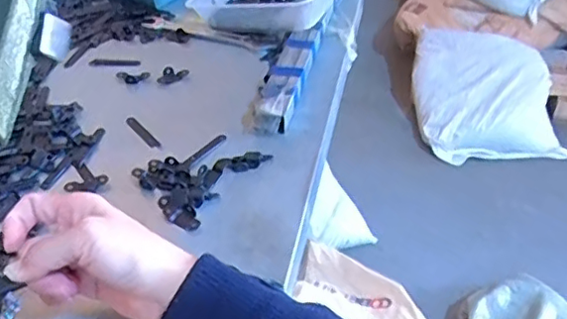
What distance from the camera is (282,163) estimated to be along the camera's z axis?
0.509 m

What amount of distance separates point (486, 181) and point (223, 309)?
1568 mm

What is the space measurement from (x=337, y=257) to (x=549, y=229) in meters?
0.621

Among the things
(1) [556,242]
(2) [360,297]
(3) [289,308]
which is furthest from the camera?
(1) [556,242]

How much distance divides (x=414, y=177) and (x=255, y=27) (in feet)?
3.984

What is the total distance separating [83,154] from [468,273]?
4.327 ft

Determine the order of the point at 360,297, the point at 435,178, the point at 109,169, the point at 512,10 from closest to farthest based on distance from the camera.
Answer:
the point at 109,169, the point at 360,297, the point at 435,178, the point at 512,10

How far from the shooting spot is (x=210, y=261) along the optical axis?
35.6 cm

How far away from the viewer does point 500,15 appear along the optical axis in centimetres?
201.2

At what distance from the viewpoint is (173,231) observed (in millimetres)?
459

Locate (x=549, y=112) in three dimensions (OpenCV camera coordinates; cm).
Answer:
(84.0, -14.9, 191.5)

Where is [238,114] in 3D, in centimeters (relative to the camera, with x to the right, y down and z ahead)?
(-4.3, -4.3, 57.4)

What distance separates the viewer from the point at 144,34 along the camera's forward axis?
2.272 ft

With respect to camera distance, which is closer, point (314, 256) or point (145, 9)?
point (145, 9)

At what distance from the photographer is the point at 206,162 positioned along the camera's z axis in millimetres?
506

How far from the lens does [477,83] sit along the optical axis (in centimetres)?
177.5

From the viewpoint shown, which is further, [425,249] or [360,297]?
[425,249]

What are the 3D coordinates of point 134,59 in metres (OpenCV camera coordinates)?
(-0.160, -0.107, 0.651)

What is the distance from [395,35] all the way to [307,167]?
1.779m

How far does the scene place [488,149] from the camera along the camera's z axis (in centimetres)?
183.2

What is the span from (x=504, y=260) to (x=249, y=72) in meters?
1.214

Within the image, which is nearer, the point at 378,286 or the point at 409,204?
the point at 378,286

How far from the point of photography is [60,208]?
0.368m
